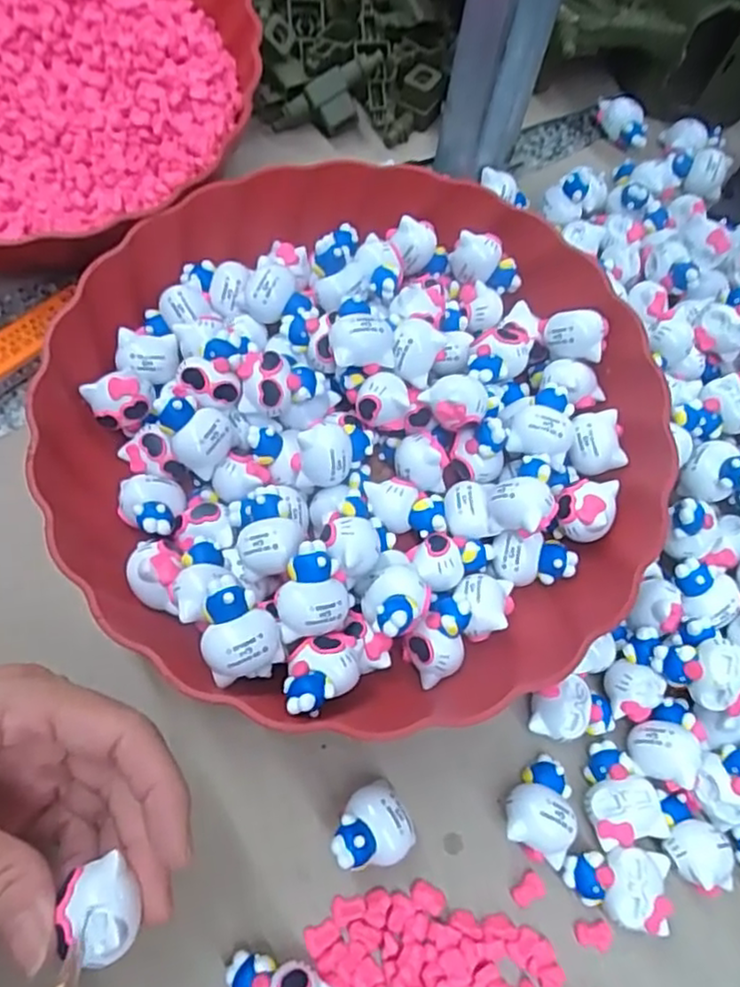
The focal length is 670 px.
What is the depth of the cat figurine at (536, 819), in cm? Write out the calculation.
Opposite edges: (550, 756), (550, 865)
Physical size ≈ 4.0 cm
Size in pixels = 865 - 756 = 109 px
Distance = focal length * physical size / size in pixels = 670 * 4.0 / 109 = 24.6 cm
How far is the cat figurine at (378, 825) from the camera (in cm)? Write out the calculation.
Opposite edges: (380, 779), (380, 867)
Physical size ≈ 3.1 cm
Size in pixels = 867 - 779 = 88 px
Distance = focal length * physical size / size in pixels = 670 * 3.1 / 88 = 23.6 cm
